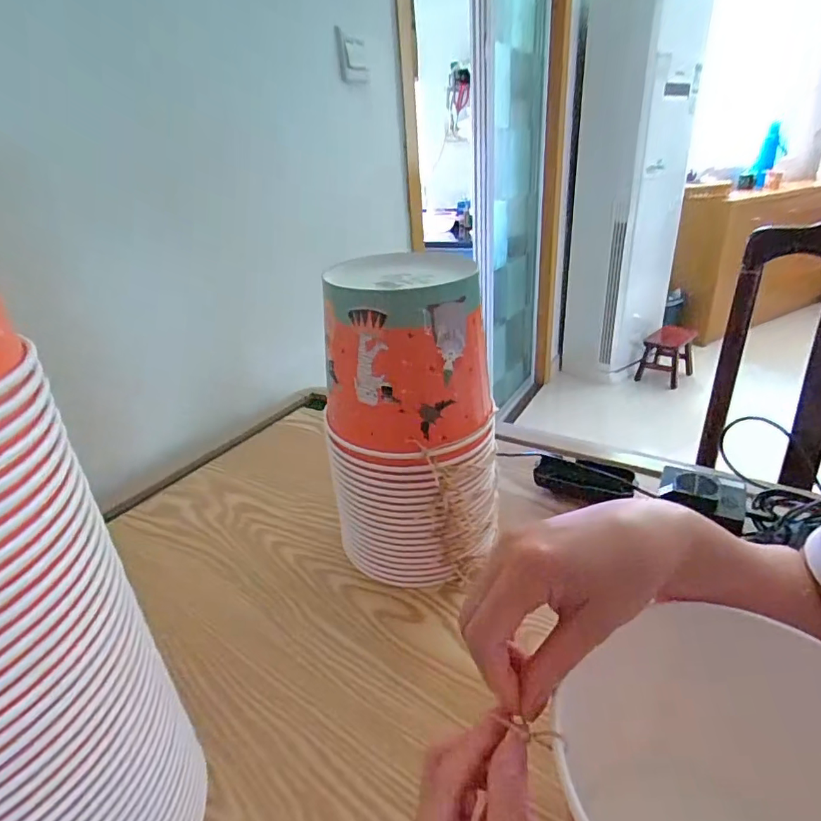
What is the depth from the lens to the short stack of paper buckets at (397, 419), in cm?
46.5
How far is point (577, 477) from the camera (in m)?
0.559
